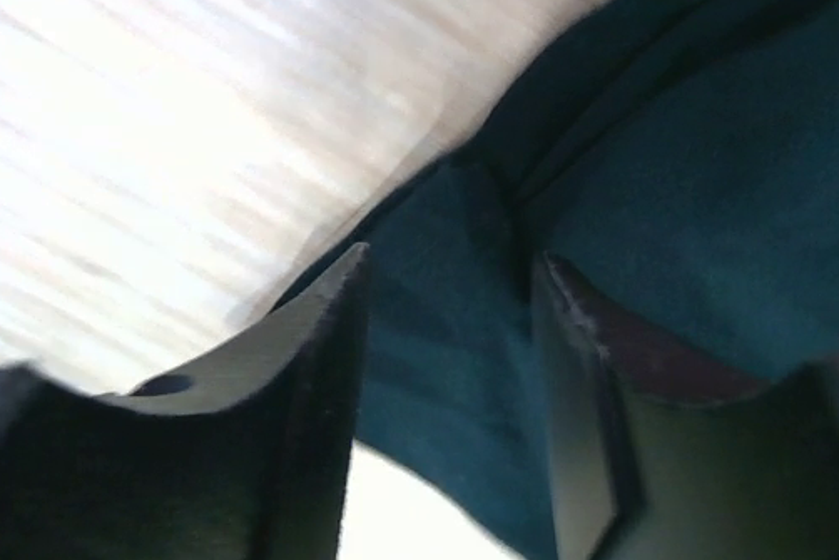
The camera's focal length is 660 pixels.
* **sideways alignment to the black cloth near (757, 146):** 7cm to the right
